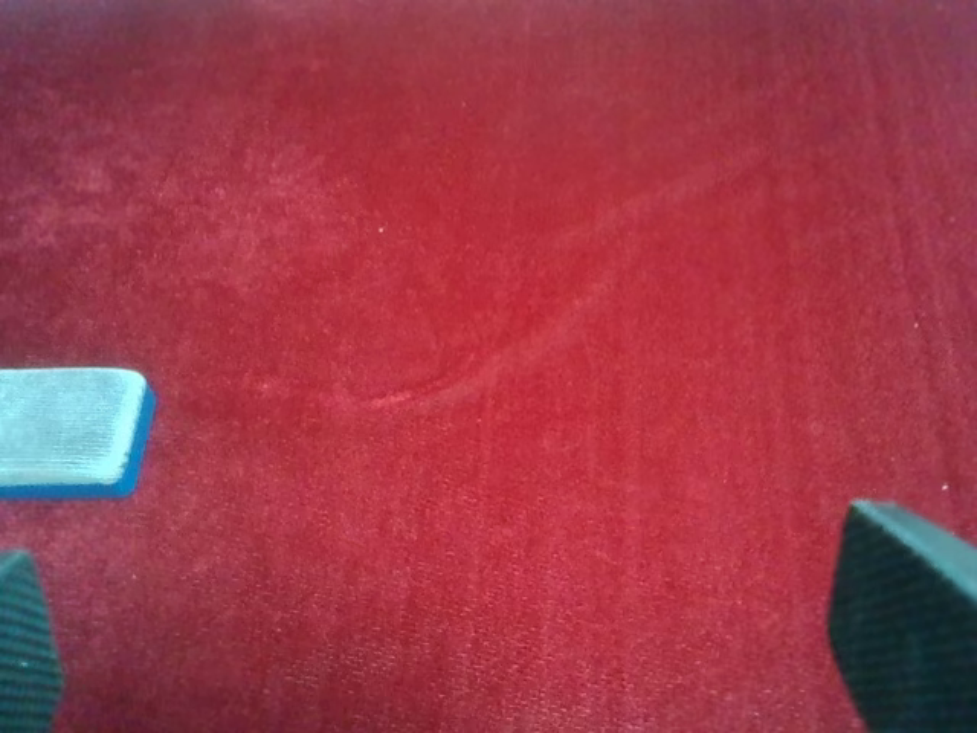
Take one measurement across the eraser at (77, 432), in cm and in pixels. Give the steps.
True span ≈ 5.7 cm
Edge pixels: (77, 368), (77, 498)
Apparent span = 498 - 368 = 130 px
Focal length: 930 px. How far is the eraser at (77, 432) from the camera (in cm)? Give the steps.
Distance = focal length × true span / apparent span = 930 × 5.7 / 130 = 40.8 cm
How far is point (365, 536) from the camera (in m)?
0.389
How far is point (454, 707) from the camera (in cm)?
34.8
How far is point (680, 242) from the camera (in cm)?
46.6
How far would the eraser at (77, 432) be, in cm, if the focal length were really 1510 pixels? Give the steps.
Distance = focal length × true span / apparent span = 1510 × 5.7 / 130 = 66.2 cm
